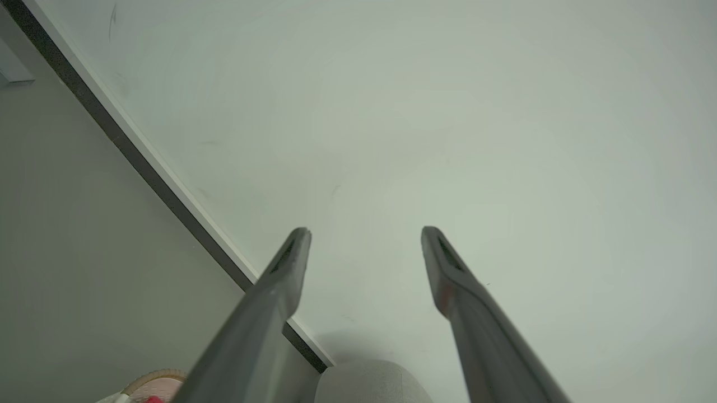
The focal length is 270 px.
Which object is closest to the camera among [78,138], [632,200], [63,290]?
[63,290]

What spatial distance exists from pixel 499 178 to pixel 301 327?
2.161 feet

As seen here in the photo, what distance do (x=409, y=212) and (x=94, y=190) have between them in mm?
617

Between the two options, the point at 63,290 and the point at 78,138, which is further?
the point at 78,138

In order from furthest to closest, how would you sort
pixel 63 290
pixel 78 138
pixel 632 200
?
pixel 632 200
pixel 78 138
pixel 63 290

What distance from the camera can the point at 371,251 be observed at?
2.175 ft

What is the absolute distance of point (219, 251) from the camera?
67.2 cm

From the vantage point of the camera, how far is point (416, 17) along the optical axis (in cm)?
44.4

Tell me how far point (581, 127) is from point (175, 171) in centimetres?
83.7

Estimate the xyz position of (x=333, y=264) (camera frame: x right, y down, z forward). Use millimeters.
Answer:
(-63, 127, 685)

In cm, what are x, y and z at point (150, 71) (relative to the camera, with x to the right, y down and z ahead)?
(-39.1, -26.9, 49.4)

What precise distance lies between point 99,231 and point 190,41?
377 mm

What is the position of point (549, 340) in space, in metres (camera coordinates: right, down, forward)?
(0.561, 0.373, 0.780)

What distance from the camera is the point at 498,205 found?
1.948 feet

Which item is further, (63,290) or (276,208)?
(276,208)

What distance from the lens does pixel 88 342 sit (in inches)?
15.62

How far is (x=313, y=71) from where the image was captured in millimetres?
486

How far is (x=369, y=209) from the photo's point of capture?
0.609 m

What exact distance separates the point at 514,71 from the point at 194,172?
66.3cm

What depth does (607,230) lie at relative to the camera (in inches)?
23.98

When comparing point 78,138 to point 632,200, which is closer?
point 78,138

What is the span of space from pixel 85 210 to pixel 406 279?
672mm

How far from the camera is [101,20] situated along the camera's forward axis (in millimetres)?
454
